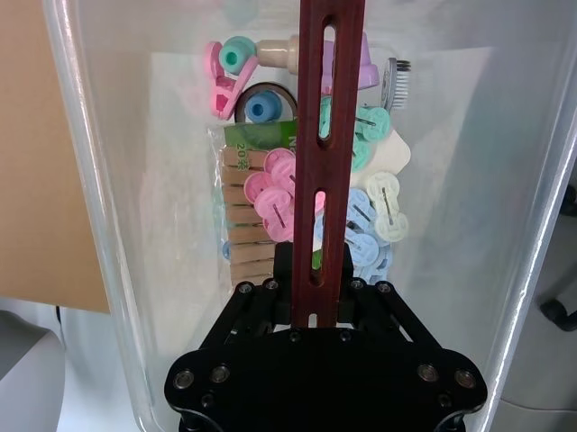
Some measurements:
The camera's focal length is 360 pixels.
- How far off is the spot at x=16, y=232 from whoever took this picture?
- Around 42.2 cm.
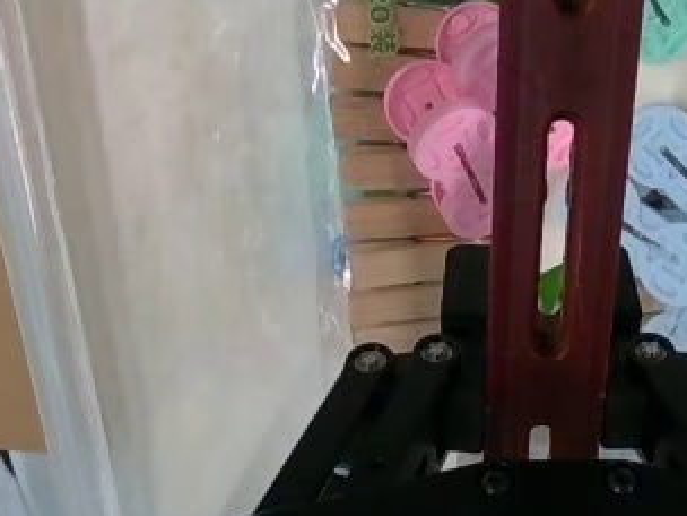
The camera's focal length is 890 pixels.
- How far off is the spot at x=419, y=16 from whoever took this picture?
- Around 23.0 cm.
